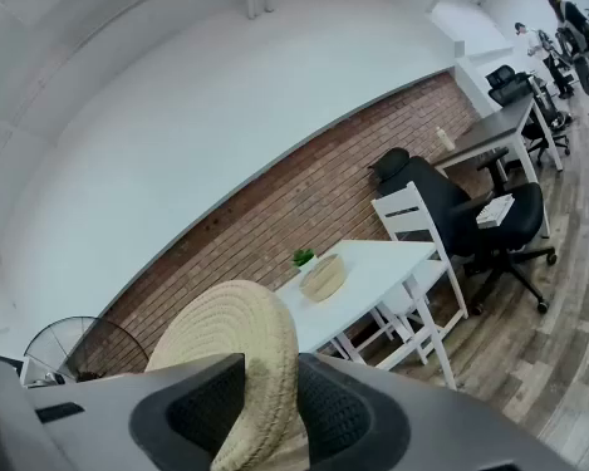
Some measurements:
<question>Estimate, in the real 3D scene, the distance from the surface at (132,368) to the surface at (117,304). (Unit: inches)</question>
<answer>24.5 inches</answer>
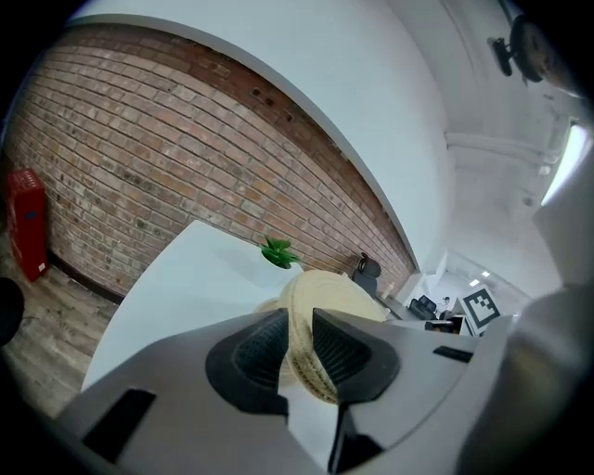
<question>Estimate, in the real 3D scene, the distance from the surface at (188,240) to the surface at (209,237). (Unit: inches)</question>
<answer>4.2 inches</answer>
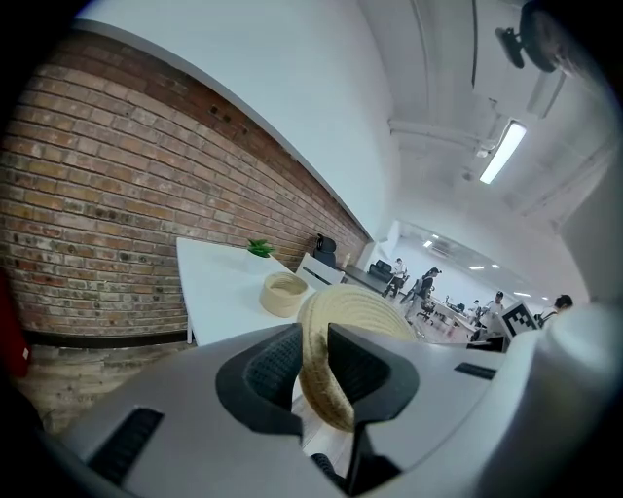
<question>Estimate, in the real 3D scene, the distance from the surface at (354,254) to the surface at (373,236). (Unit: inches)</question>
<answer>20.6 inches</answer>
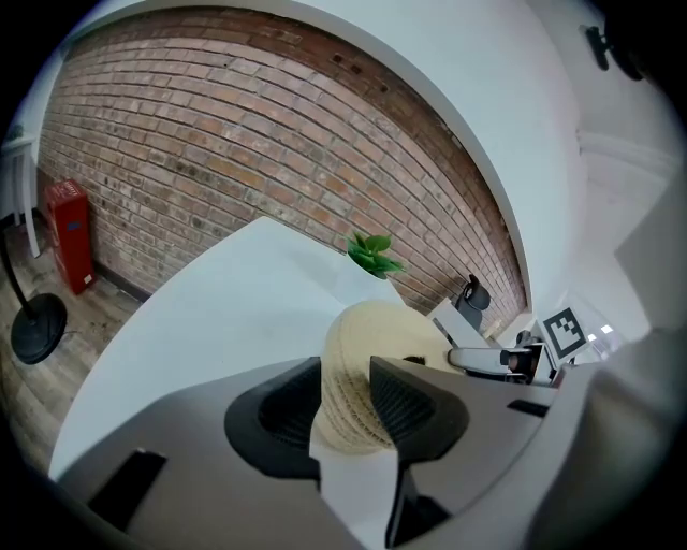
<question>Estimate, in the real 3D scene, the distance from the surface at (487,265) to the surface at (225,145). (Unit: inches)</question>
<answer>61.5 inches</answer>
